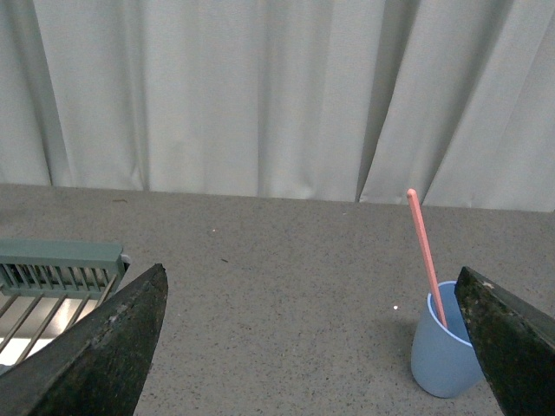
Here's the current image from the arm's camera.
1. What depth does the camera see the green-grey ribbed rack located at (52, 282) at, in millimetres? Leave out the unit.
508
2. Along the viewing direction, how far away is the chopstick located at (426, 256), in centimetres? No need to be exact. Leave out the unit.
29
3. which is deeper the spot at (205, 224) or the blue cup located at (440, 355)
spot at (205, 224)
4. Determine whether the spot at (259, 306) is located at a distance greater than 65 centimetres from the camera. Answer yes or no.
no
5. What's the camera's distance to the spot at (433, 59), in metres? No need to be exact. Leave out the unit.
0.53
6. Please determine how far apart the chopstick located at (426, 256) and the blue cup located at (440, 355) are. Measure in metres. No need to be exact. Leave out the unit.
0.10
